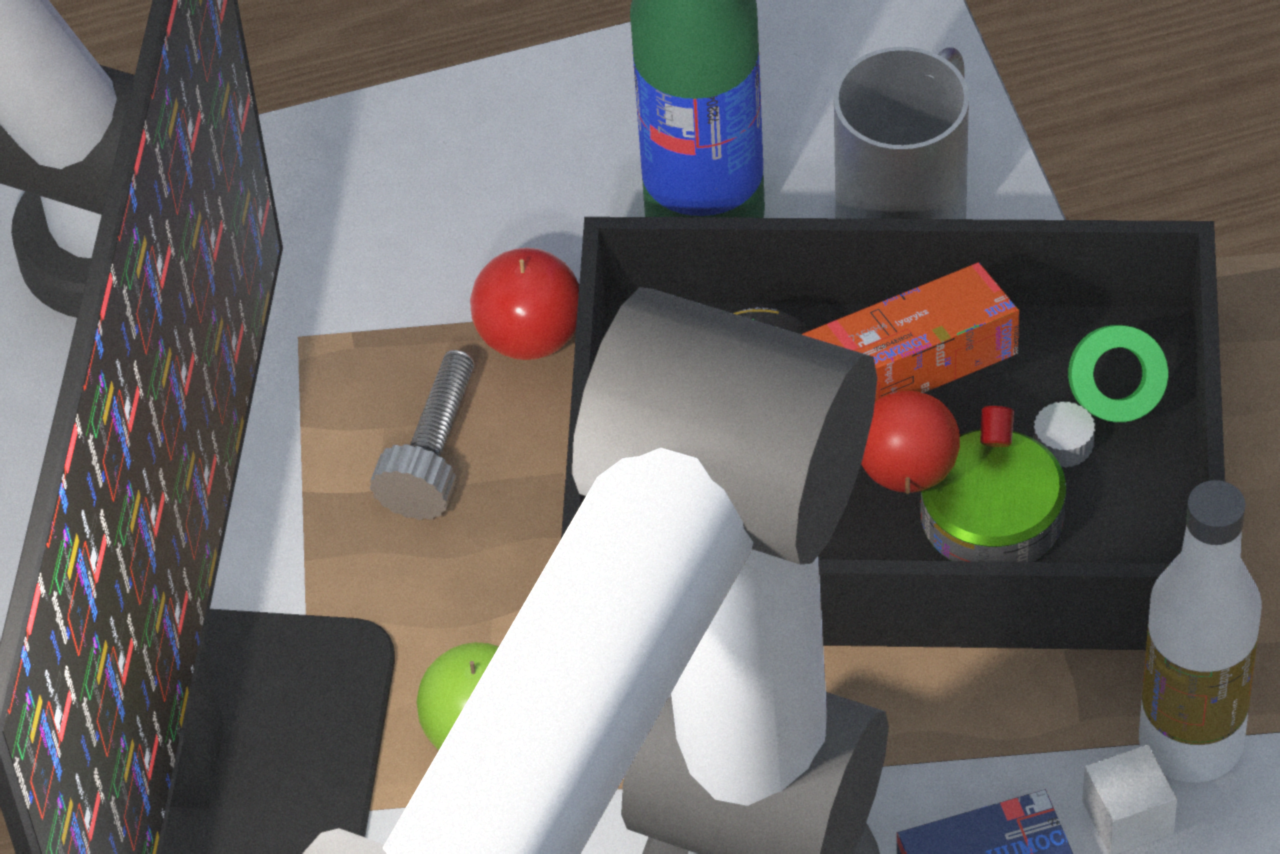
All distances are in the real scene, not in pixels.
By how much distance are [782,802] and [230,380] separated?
403mm

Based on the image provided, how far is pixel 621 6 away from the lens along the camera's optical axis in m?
4.010

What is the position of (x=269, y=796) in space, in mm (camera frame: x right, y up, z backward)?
(-211, -210, -2396)

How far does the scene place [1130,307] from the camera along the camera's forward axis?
8.477 ft

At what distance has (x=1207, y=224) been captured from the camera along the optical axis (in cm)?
252.8

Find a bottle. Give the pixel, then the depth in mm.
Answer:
[1202,644], 2272 mm

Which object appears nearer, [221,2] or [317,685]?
[221,2]

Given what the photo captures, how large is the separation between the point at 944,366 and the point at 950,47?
23.4cm

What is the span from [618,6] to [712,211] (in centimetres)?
144.3

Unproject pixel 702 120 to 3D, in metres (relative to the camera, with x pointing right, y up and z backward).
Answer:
(0.038, 0.184, -2.525)

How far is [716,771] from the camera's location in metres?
2.168

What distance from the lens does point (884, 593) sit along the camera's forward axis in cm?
240.4

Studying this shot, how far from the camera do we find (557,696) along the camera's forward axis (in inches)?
74.35

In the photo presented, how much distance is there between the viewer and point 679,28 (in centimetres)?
247.1

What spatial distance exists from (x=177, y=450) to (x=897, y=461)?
451mm

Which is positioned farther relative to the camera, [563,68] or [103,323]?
[563,68]

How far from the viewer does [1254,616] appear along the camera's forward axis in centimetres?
227.8

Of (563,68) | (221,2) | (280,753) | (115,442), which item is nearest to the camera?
(115,442)

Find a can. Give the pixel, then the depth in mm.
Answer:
(996, 502), 2459 mm
